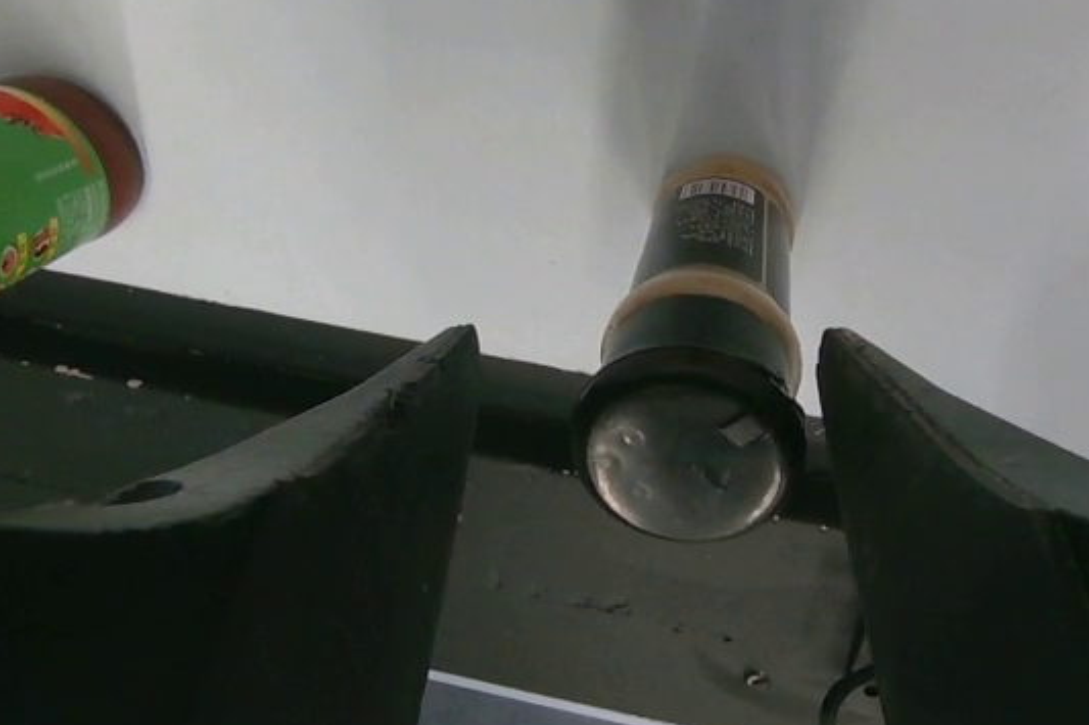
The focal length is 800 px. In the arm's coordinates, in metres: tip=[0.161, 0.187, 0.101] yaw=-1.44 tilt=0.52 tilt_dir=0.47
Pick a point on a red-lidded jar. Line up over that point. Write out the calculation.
Red-lidded jar: pixel (66, 158)
Spot straight below the gripper: (648, 344)
Offset right in the image ≈ -0.175 m
Offset up in the image ≈ 0.015 m
Image right, in the arm's axes = (cos(yaw), sin(yaw)) = (cos(-1.44), sin(-1.44)) = (0.130, -0.991)
Image up, in the arm's axes = (-sin(yaw), cos(yaw)) = (0.991, 0.130)
Move = offset right * image right + offset up * image up = -0.175 * (0.130, -0.991) + 0.015 * (0.991, 0.130) = (-0.008, 0.175) m
Target = tip + move = (0.161, 0.187) + (-0.008, 0.175) = (0.153, 0.362) m
Distance to move = sqrt((-0.008)^2 + 0.175^2) = 0.175 m
Lined up to begin with (within 0.02 m)? 0.175 >= 0.02, so no
